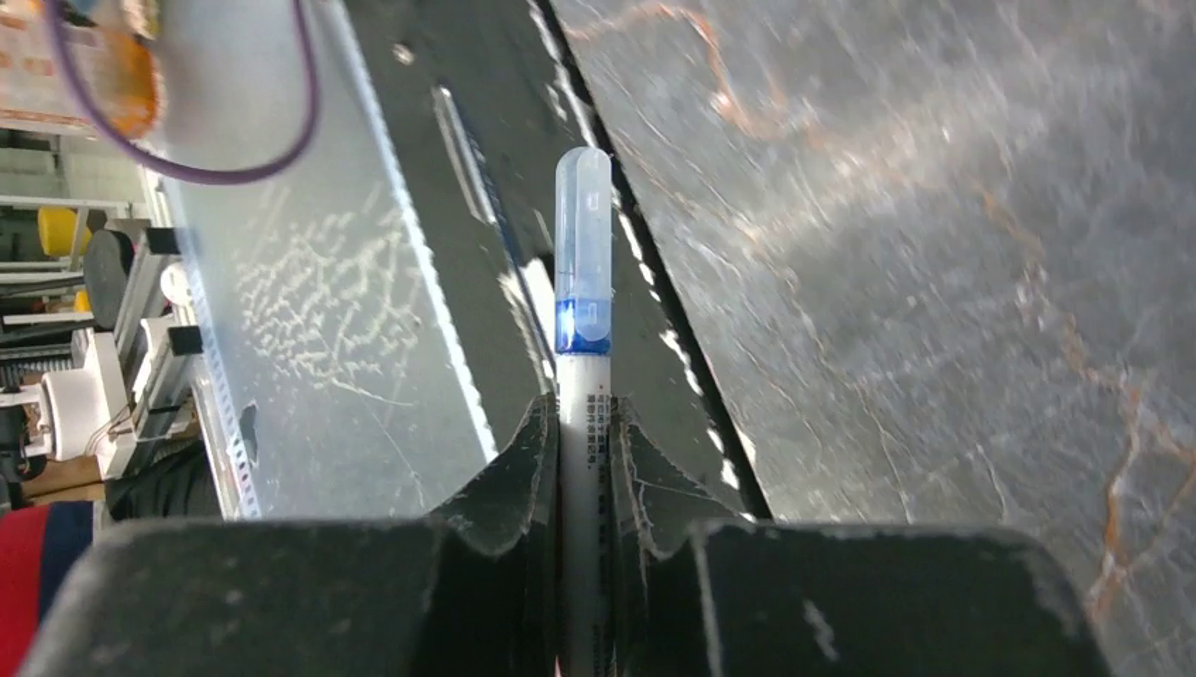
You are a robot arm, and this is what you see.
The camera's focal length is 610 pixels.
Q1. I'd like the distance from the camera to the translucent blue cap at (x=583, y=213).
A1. Approximately 12.3 centimeters.

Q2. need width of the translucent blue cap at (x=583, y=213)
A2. Around 1.1 centimeters, I'd say.

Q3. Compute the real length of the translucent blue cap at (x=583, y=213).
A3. close to 4.2 centimeters

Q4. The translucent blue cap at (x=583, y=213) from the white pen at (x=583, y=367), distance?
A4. ~3.1 centimeters

